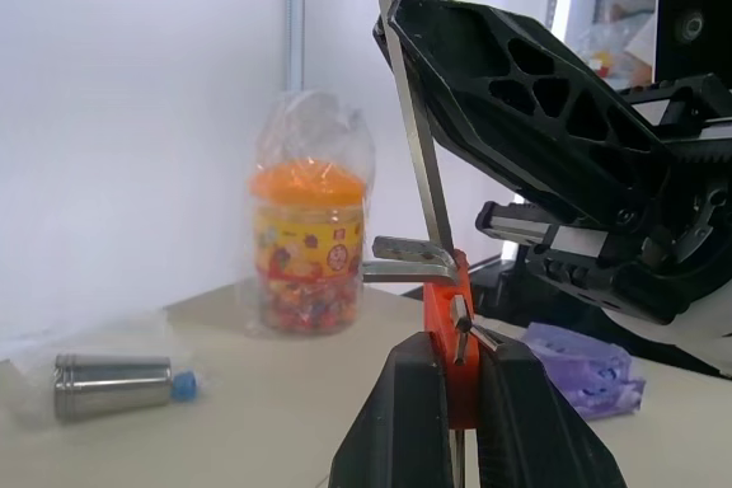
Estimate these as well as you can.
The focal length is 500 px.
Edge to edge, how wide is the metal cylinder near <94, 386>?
The true width of the metal cylinder near <94, 386> is 5.0 centimetres.
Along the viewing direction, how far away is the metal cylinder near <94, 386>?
The metal cylinder near <94, 386> sits 42.8 centimetres from the camera.
